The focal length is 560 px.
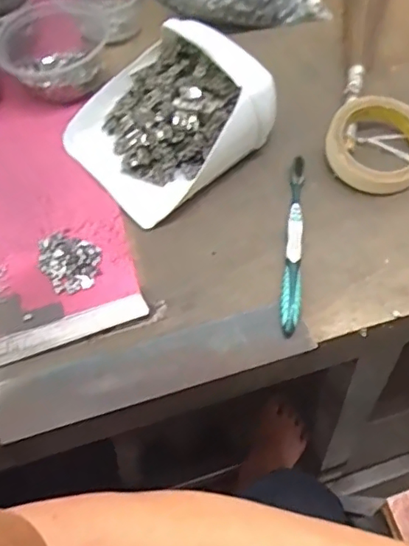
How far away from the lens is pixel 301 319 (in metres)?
0.453

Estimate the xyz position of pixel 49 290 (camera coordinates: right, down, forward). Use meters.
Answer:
(-0.129, 0.014, 0.483)

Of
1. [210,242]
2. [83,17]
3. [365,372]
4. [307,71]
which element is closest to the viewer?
[210,242]

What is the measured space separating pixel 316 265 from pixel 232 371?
0.391 ft

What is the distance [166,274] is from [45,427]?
6.10 inches

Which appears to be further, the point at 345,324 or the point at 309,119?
the point at 309,119

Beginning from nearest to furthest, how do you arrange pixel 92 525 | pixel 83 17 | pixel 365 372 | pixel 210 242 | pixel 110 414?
pixel 92 525, pixel 110 414, pixel 210 242, pixel 365 372, pixel 83 17

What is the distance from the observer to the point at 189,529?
0.303 meters

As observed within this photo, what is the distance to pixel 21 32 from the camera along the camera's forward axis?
662 millimetres

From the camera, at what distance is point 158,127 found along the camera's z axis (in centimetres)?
53.0

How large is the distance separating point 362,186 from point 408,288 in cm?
10.7

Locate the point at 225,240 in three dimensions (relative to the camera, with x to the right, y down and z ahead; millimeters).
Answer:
(20, -30, 507)

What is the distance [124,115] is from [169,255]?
0.522ft

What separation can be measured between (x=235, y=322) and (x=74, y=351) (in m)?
0.132

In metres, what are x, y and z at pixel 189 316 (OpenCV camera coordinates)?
(-0.012, 0.037, 0.472)

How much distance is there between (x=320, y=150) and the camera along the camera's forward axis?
553 millimetres

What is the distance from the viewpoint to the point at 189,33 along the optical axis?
0.537m

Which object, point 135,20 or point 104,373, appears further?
point 135,20

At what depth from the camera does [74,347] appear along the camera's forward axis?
0.463 m

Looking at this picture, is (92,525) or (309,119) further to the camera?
(309,119)

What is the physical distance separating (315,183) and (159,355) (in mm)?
218

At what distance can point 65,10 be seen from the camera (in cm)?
67.6

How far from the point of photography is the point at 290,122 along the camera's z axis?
587mm
